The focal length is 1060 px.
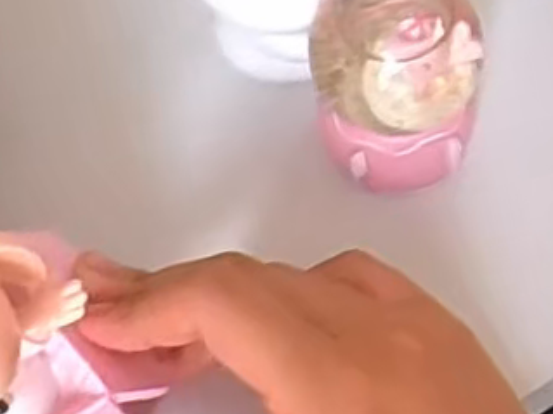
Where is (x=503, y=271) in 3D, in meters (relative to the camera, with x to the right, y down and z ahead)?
(0.063, 0.018, 0.290)

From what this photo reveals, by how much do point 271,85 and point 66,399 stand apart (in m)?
0.111

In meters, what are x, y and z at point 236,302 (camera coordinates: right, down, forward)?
(-0.008, 0.020, 0.230)

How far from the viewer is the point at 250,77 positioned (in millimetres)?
317

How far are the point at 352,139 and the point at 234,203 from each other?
0.138 ft

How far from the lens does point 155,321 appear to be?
241 mm

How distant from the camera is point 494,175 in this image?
0.994 ft

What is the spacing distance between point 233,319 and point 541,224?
0.109 m

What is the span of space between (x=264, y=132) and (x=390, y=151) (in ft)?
0.152

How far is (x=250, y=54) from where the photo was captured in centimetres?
31.0

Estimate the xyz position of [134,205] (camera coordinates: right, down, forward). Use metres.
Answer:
(-0.040, -0.001, 0.307)

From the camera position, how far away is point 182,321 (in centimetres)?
23.7

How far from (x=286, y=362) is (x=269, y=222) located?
0.082m

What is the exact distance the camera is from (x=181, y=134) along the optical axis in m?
0.316

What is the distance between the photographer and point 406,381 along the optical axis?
0.224m

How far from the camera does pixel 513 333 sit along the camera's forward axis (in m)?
0.280

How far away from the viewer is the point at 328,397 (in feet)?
0.729
